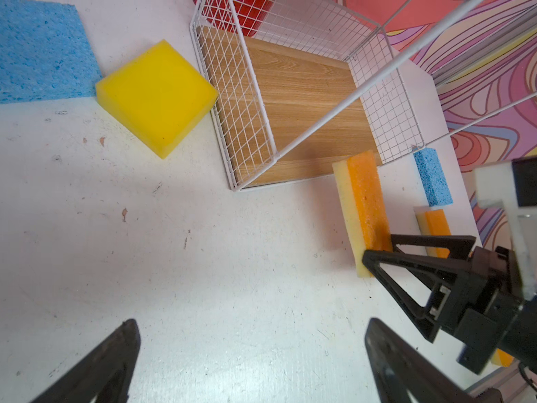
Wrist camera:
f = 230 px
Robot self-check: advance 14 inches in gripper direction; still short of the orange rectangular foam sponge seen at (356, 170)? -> no
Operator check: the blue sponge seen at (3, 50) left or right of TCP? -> left
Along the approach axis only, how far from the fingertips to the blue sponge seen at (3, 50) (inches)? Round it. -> 6 inches
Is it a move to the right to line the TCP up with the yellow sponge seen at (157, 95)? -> no
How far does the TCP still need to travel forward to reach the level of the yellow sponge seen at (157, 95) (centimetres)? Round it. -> 17 centimetres
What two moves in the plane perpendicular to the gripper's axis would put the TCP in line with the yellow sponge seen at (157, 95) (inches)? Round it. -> left by 3 inches; up by 3 inches
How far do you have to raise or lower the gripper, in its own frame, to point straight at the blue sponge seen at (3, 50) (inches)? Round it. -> up by 4 inches
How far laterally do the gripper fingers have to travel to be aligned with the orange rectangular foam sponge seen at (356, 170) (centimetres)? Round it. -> right by 10 centimetres
